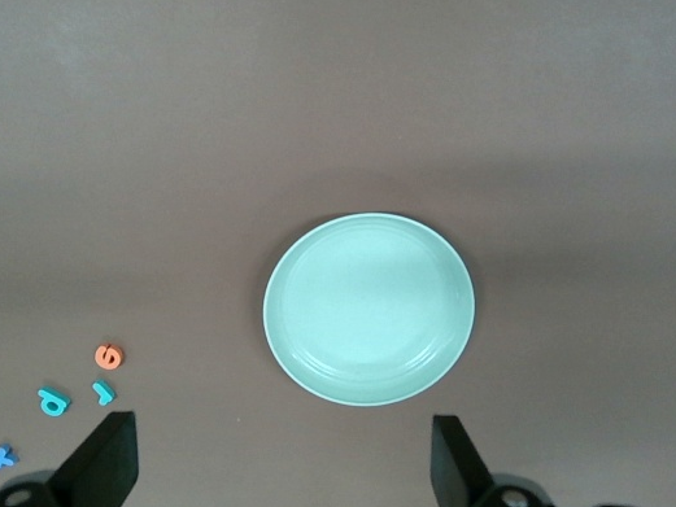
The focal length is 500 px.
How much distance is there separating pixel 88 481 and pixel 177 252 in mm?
375

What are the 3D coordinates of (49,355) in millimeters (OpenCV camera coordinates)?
(-296, 105, 506)

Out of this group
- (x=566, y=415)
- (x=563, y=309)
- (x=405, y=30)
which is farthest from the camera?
(x=566, y=415)

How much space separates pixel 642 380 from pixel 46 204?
62.5cm

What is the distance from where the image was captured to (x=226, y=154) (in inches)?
17.73

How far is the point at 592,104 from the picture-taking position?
1.469 feet

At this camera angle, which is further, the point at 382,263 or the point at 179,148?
the point at 382,263

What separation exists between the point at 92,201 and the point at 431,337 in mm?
350

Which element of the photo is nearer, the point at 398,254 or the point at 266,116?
the point at 266,116

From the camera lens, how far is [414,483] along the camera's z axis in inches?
22.33

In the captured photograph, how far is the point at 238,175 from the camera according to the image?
45.6cm

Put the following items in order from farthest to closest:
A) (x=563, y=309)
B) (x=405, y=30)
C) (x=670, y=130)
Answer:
(x=563, y=309) → (x=670, y=130) → (x=405, y=30)

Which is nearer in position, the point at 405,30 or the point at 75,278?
the point at 405,30

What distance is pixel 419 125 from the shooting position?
44.8 centimetres

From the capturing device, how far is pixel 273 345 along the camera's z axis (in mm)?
480

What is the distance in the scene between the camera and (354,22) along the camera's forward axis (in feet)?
1.379

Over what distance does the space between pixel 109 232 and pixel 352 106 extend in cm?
25.6

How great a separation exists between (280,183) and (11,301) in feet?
0.971

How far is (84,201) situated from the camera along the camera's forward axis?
459 millimetres

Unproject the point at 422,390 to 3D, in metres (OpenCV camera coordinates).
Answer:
(0.088, 0.144, 0.531)

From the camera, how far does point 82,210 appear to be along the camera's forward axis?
46.1cm

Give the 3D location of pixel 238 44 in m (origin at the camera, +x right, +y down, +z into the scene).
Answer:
(-0.086, -0.179, 0.423)

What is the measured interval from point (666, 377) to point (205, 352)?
48.1cm
